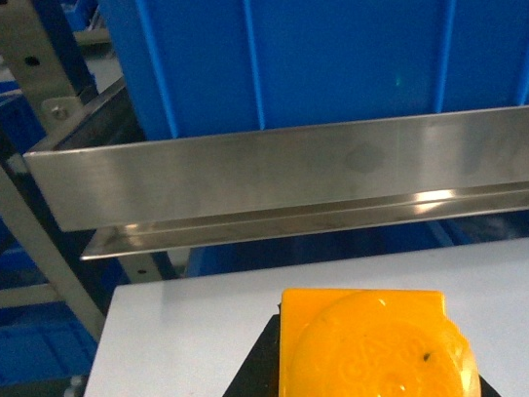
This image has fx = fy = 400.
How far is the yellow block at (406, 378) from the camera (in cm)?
6.7
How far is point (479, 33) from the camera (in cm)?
27.1
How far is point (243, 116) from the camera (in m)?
0.287
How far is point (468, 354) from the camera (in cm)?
6.5
